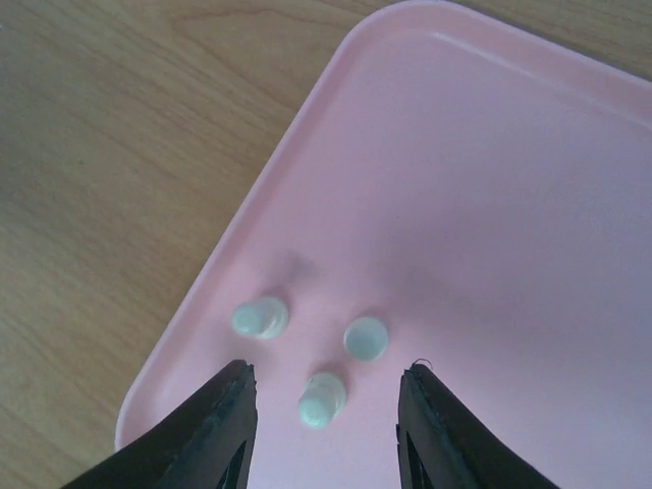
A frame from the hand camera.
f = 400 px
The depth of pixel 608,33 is 15.3 cm.
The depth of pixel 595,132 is 14.6 cm.
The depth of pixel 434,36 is 15.9 cm.
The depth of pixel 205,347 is 15.5 cm.
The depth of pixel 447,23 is 15.5 cm.
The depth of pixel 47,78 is 18.8 cm.
